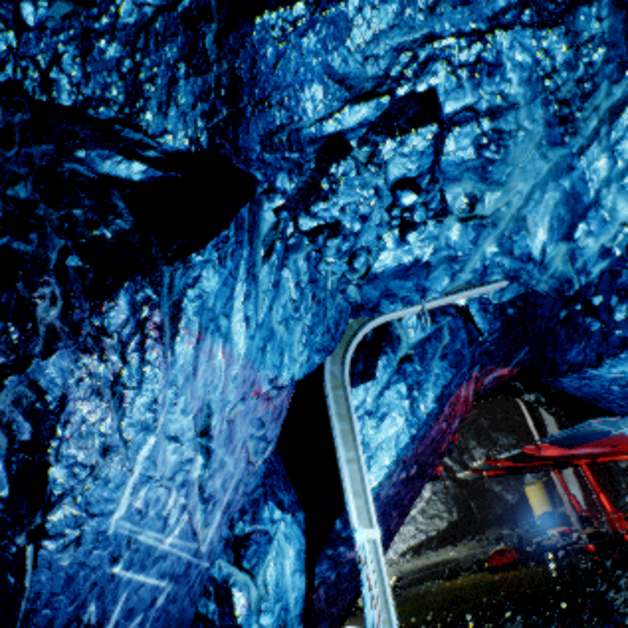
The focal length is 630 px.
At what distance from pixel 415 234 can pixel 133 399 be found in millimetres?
2351

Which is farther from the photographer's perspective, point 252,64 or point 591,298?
point 591,298

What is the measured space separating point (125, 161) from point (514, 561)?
13.7 meters

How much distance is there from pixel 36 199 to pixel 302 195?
1598mm

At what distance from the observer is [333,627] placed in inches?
243

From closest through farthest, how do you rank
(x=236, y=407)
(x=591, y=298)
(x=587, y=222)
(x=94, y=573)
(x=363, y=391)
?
(x=94, y=573) < (x=236, y=407) < (x=587, y=222) < (x=591, y=298) < (x=363, y=391)

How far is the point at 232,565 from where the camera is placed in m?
4.41

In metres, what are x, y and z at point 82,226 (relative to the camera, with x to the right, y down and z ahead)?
(-1.01, -0.37, 2.84)

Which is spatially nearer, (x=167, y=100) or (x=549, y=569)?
(x=167, y=100)

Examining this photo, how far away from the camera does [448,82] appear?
369 cm

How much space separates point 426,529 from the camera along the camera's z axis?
20.0m

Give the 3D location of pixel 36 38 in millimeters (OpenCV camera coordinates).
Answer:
(-1095, -1075, 2657)

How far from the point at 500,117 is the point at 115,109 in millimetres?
2269

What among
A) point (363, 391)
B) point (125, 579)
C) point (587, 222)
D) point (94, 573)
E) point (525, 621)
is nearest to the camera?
point (94, 573)

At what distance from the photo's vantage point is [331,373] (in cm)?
527

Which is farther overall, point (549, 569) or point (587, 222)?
point (549, 569)

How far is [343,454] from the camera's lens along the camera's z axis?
5.05 meters

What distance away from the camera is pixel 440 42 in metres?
3.52

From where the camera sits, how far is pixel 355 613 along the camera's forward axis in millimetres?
14269

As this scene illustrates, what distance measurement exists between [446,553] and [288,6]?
18128mm

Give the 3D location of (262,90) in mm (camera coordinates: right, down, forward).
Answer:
(-252, -1093, 3269)

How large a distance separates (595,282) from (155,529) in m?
3.65

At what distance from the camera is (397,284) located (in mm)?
5067
